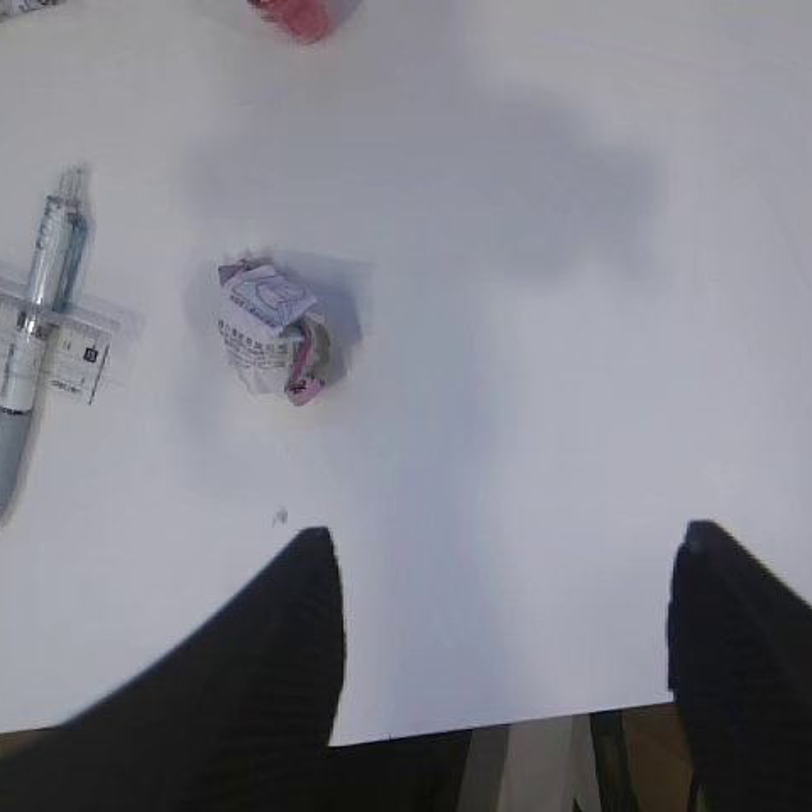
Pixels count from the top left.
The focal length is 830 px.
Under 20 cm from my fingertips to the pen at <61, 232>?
no
